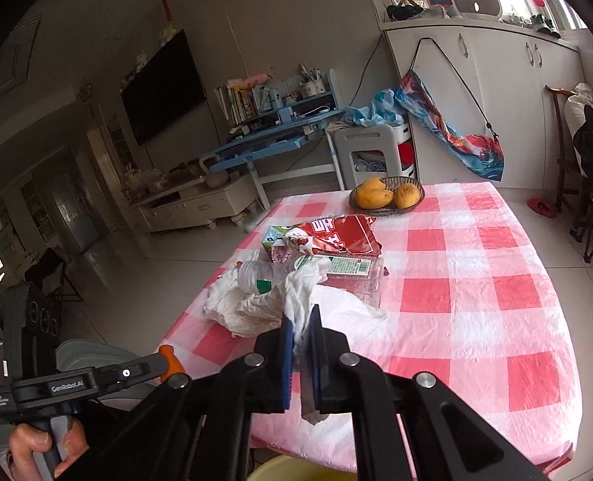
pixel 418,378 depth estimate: 60 millimetres
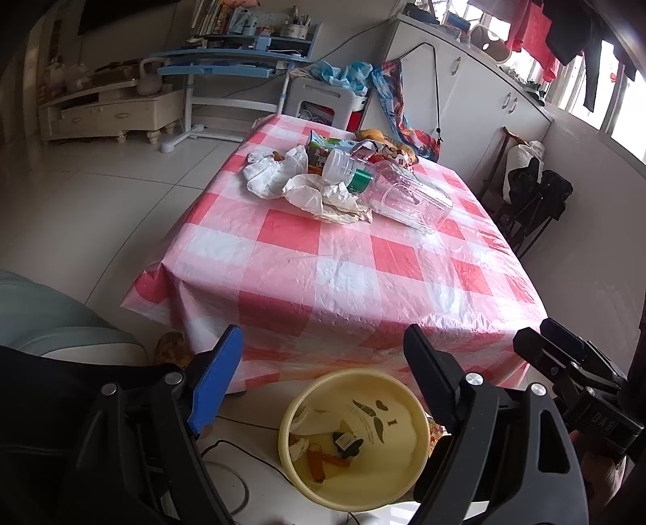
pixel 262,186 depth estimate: 265 millimetres
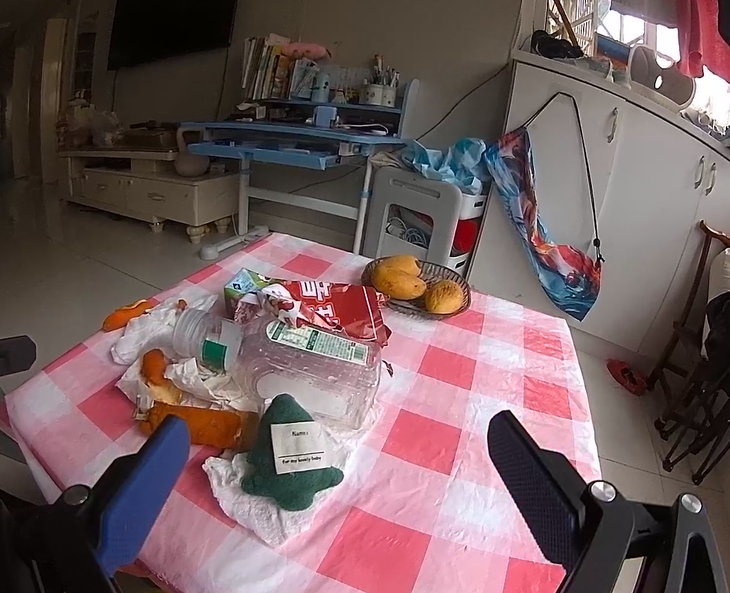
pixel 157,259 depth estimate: 1389 millimetres
